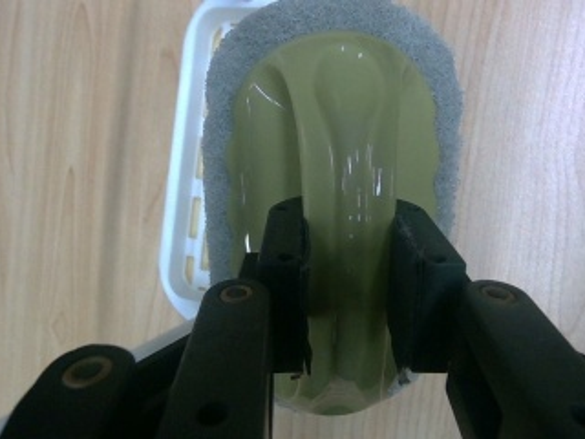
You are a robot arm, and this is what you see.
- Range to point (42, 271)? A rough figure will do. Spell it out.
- Twenty-six centimetres.
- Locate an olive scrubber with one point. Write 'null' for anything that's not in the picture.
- (335, 154)
